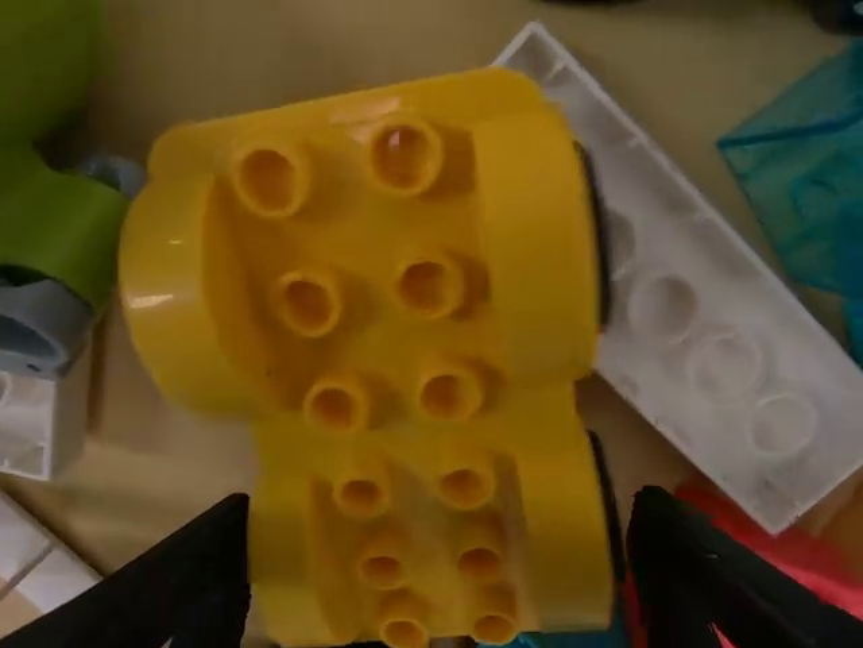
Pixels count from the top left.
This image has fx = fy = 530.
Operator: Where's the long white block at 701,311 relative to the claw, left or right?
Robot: It's right for the long white block at 701,311.
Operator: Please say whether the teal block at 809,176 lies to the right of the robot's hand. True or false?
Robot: true
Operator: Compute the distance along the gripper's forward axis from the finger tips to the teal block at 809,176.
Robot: The teal block at 809,176: 2 centimetres.
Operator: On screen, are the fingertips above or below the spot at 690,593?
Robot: The fingertips appear above the spot at 690,593 in the image.
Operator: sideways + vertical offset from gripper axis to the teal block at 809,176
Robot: It's 6 centimetres to the right and 6 centimetres up in the gripper's frame.
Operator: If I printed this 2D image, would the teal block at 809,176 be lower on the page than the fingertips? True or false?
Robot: False.
